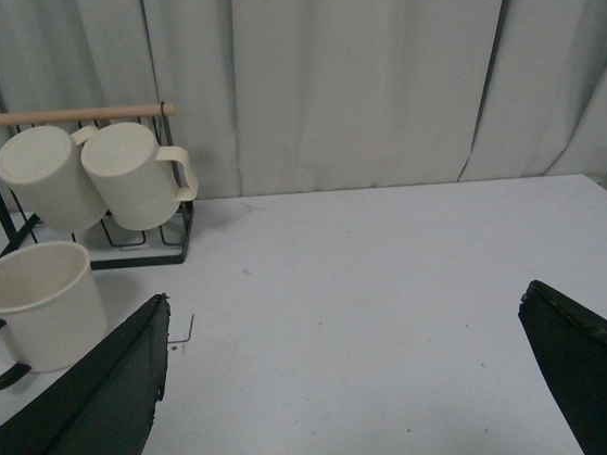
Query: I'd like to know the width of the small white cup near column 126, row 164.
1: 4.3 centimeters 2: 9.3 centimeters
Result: 2: 9.3 centimeters
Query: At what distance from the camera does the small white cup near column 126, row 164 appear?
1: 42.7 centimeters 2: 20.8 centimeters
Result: 1: 42.7 centimeters
